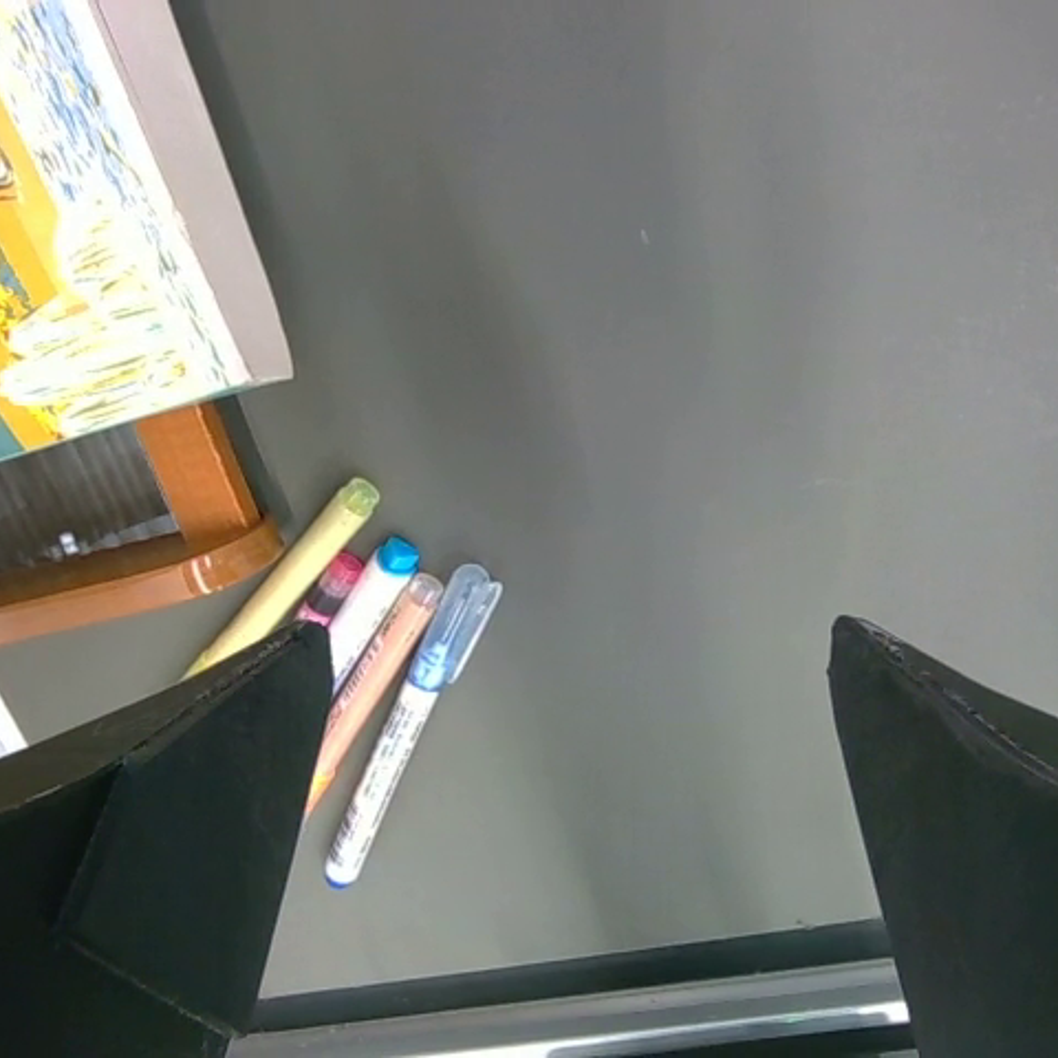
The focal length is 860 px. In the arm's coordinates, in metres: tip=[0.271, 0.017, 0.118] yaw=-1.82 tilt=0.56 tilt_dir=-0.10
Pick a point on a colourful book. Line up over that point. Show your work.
Colourful book: at (62, 281)
Going straight down, the gripper lands at: (614, 483)
Offset right in the picture ≈ -0.120 m
Offset up in the picture ≈ 0.059 m
Picture right, in the arm's axes = (cos(yaw), sin(yaw)) = (cos(-1.82), sin(-1.82)) = (-0.247, -0.969)
Picture up, in the arm's axes = (-sin(yaw), cos(yaw)) = (0.969, -0.247)
Move = offset right × picture right + offset up × picture up = -0.120 × (-0.247, -0.969) + 0.059 × (0.969, -0.247) = (0.087, 0.102) m
Target = tip + move = (0.271, 0.017) + (0.087, 0.102) = (0.358, 0.119) m
Length of the move = √(0.087² + 0.102²) = 0.134 m
Lined up already (within 0.02 m)? 0.134 ≥ 0.02, so no
